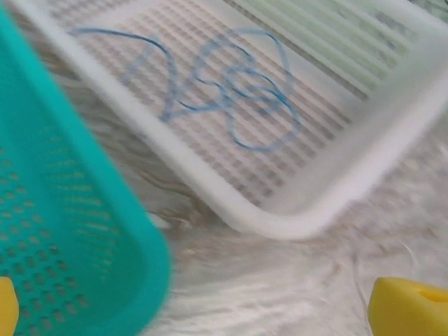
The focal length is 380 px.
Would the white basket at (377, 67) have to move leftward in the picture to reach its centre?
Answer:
yes
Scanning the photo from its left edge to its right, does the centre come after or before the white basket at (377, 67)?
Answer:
before
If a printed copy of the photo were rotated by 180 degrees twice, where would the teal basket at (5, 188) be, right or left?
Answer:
left
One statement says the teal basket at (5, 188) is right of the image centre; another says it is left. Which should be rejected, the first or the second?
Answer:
the first
